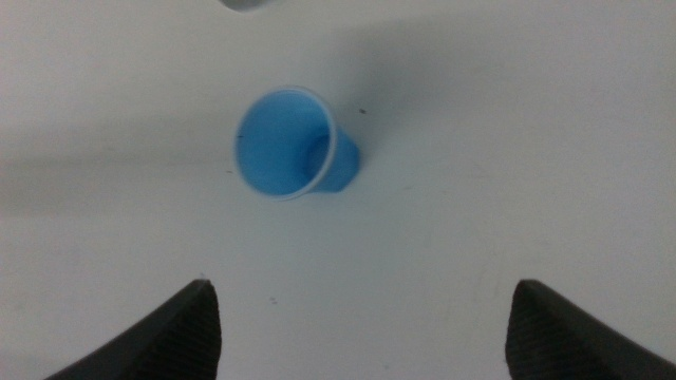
The depth of the cup at (287, 145) is 13.7 in.
From the hand's current position, the cup at (287, 145) is to the left.
